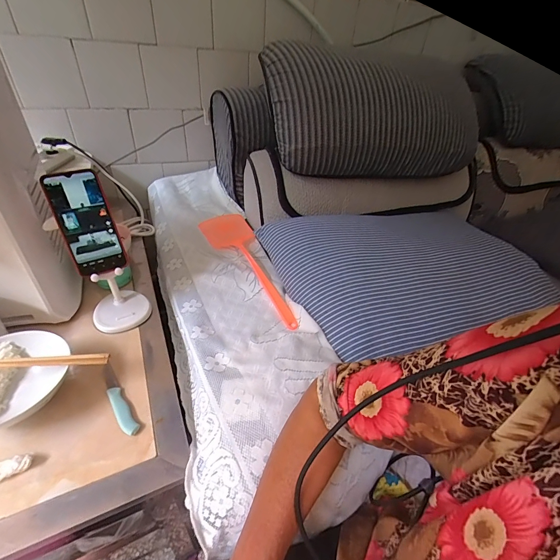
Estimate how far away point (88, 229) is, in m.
0.477
